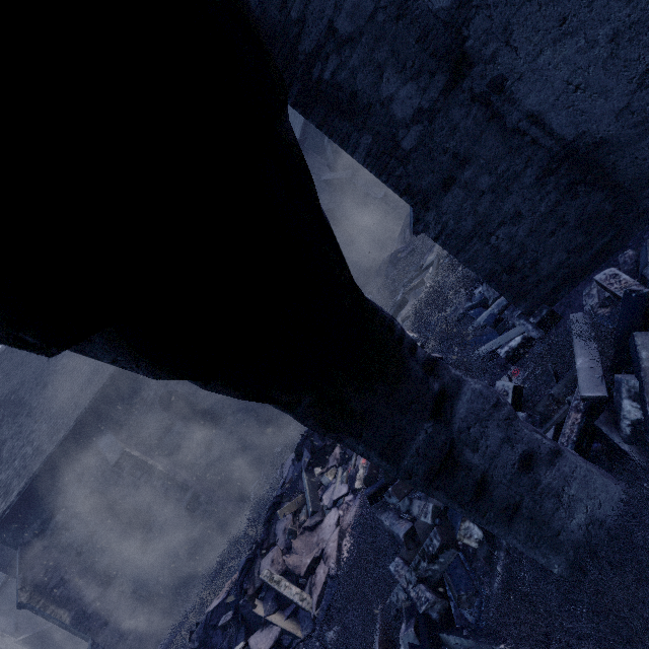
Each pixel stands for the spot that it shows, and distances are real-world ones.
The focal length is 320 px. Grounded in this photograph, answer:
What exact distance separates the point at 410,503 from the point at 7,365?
19.0 meters

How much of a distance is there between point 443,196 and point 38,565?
54.7 feet

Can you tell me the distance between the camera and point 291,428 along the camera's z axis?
1277cm

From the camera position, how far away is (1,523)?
11414 mm

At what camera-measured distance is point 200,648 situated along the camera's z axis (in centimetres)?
665

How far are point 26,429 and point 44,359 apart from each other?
10.1 feet

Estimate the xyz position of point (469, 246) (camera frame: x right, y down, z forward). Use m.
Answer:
(1.93, -1.04, 4.34)

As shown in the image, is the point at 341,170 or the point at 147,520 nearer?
the point at 147,520

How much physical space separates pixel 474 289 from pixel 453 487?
475 cm

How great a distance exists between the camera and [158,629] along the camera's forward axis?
1167 cm

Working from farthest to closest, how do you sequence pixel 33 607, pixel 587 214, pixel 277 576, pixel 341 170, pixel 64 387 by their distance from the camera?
pixel 341 170 → pixel 64 387 → pixel 33 607 → pixel 277 576 → pixel 587 214

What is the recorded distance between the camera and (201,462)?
13.1m

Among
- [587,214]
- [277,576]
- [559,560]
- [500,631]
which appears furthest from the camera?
[277,576]

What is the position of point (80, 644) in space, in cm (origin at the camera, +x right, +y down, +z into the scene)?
(-1328, 1742, 1767)

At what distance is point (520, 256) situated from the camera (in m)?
4.30

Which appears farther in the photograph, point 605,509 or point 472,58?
point 472,58

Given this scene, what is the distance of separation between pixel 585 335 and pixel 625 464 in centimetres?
129

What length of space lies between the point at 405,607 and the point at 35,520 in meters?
14.5

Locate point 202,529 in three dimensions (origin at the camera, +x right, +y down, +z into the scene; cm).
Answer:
(-482, 810, 1280)

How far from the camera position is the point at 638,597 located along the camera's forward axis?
1952mm

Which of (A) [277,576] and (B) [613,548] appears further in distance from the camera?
(A) [277,576]

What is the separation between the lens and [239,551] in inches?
376

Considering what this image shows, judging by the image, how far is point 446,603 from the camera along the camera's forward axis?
10.1ft
